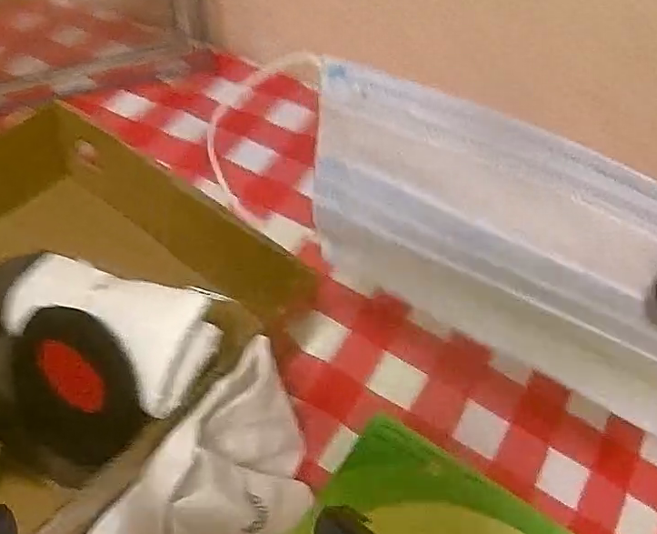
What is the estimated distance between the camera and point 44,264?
34.5cm

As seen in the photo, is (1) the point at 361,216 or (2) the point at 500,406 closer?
(1) the point at 361,216

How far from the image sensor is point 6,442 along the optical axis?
0.30 meters

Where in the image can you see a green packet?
(422,533)

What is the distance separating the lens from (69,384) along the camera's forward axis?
299mm

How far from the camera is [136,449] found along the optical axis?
25.5cm

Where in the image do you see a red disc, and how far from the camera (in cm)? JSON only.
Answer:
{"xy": [67, 374], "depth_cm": 30.0}

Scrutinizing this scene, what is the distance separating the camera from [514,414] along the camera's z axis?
0.37 metres

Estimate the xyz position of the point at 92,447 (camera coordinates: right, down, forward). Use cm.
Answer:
(-10.8, 8.3, 29.2)

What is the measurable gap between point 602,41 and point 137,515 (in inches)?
15.39

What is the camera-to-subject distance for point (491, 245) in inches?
8.09

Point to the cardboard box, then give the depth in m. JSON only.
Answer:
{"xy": [185, 206], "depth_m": 0.367}

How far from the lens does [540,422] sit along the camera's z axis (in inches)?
14.51

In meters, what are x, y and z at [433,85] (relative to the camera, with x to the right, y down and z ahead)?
(0.083, -0.137, 0.498)

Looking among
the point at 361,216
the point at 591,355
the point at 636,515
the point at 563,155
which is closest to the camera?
the point at 563,155

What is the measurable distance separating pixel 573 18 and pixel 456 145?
10.70 inches

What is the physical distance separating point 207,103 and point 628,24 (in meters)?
0.31

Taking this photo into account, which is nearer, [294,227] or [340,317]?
[340,317]

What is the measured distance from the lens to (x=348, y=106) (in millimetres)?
215

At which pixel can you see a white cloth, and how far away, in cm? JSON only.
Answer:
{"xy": [231, 469], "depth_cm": 24.7}

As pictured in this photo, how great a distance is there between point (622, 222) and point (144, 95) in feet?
1.36
